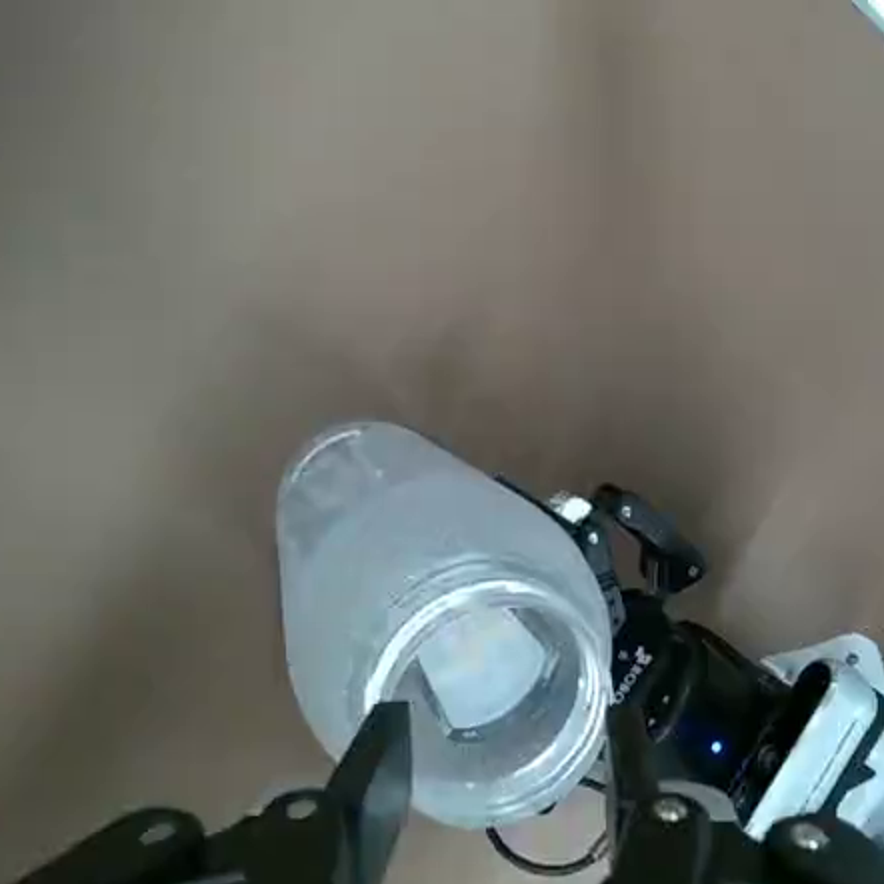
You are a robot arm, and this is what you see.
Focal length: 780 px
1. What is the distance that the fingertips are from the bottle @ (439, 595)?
around 4.4 cm
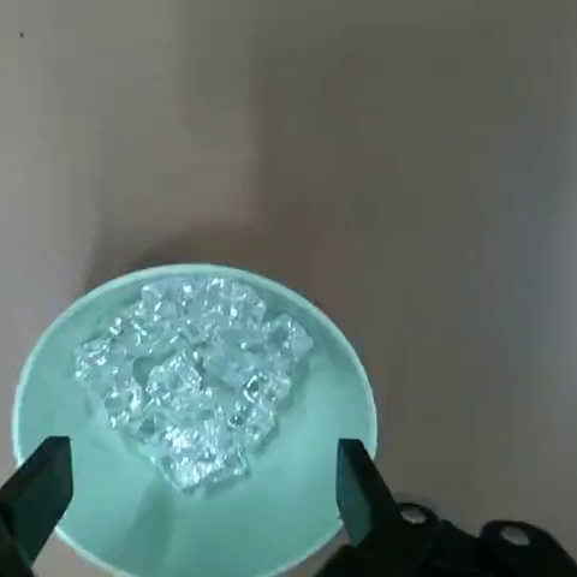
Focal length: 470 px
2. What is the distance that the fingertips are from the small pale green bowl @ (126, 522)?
around 7.5 cm
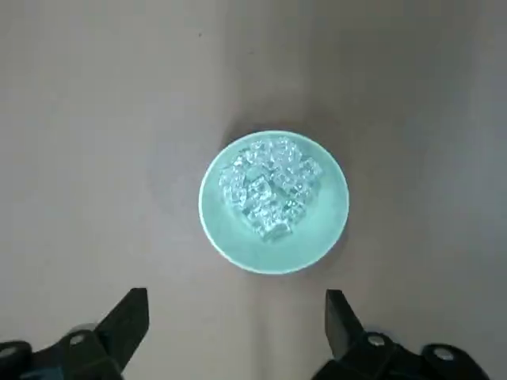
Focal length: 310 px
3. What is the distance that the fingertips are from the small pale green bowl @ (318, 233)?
around 16.4 cm
